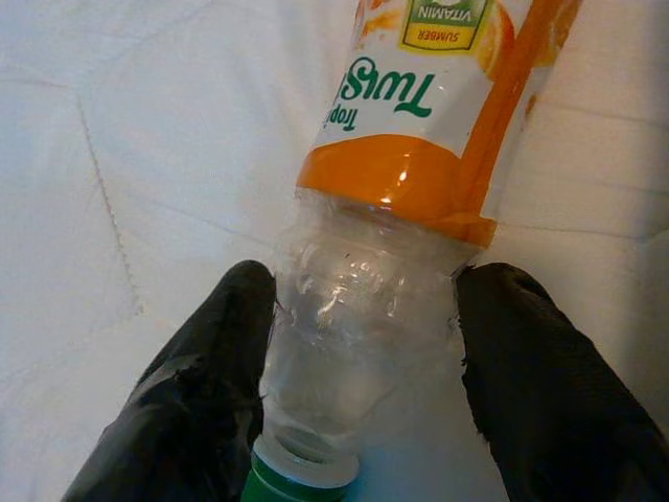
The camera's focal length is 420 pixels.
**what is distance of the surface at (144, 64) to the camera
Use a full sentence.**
The z-distance from the camera to the surface at (144, 64) is 144 mm.

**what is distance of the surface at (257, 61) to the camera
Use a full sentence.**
The z-distance from the camera to the surface at (257, 61) is 132 mm.

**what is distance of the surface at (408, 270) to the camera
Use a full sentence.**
The z-distance from the camera to the surface at (408, 270) is 93 mm.

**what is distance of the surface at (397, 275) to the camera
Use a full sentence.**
The z-distance from the camera to the surface at (397, 275) is 93 mm.

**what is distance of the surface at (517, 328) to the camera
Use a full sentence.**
The z-distance from the camera to the surface at (517, 328) is 72 mm.

